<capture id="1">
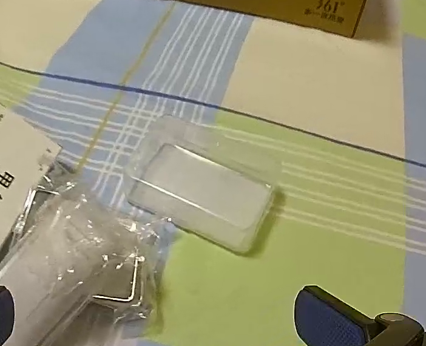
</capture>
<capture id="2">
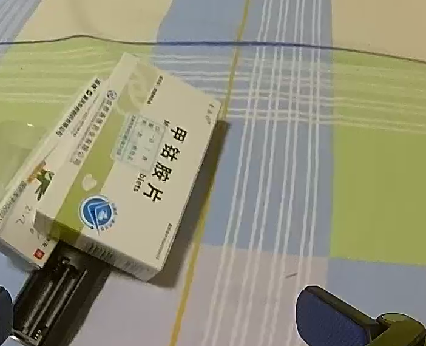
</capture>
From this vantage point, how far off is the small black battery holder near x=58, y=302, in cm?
22.8 cm.

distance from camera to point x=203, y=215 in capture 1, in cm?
It's roughly 27.9 cm from the lens.

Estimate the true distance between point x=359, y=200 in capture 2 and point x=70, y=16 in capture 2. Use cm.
Roughly 30.8 cm in a straight line.

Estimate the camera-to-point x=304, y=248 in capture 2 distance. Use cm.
It's about 25.1 cm away.

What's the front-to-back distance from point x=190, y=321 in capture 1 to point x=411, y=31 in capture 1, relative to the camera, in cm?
Looks like 18.1 cm.

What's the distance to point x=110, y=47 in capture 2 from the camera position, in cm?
Maybe 36.6 cm.

